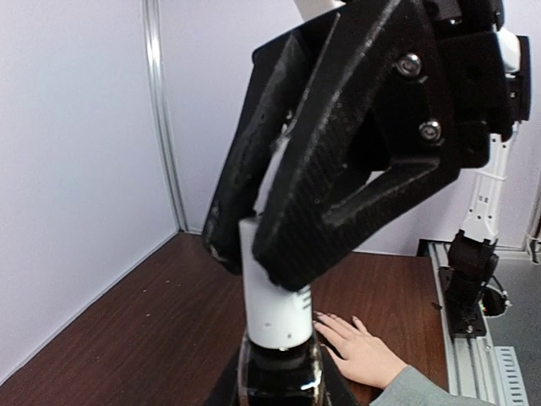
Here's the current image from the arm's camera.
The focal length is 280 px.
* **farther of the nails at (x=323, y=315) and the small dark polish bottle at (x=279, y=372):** The nails
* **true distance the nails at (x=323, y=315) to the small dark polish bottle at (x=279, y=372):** 42.5 centimeters
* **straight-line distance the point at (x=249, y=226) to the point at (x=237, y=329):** 45.7 centimeters
